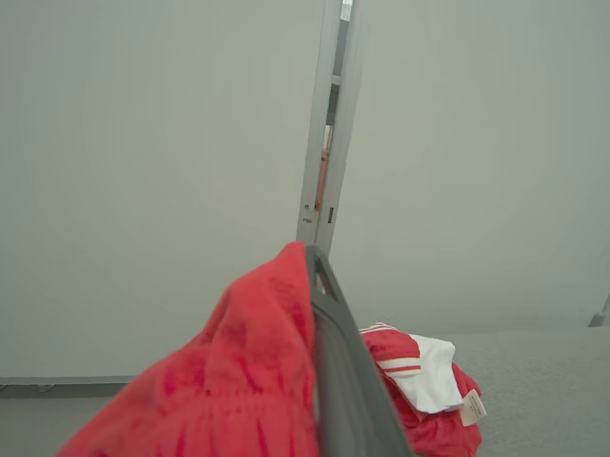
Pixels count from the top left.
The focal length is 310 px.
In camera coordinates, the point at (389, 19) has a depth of 23 in.
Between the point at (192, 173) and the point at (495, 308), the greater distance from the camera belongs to the point at (495, 308).
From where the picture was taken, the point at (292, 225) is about 26 in away.
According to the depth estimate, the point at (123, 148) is 22 in from the camera.
